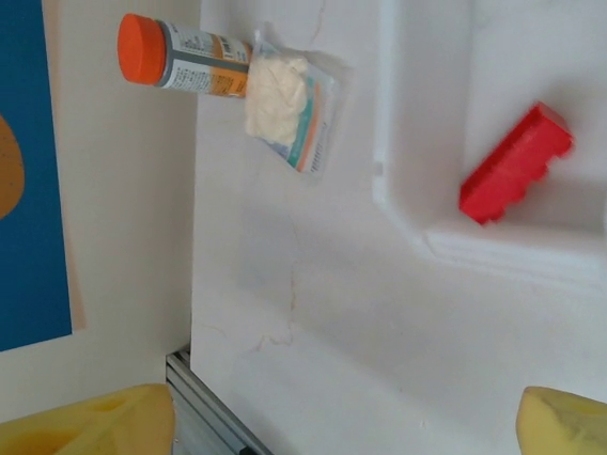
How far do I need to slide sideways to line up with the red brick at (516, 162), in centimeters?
Right: 8.7 centimeters
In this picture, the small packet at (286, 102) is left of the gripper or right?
Left
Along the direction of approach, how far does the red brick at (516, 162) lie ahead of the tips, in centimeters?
Roughly 14.2 centimeters
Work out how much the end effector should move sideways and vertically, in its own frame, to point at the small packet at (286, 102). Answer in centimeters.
Left: 5.0 centimeters; up: 2.9 centimeters
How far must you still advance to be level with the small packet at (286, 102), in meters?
Roughly 0.315 meters
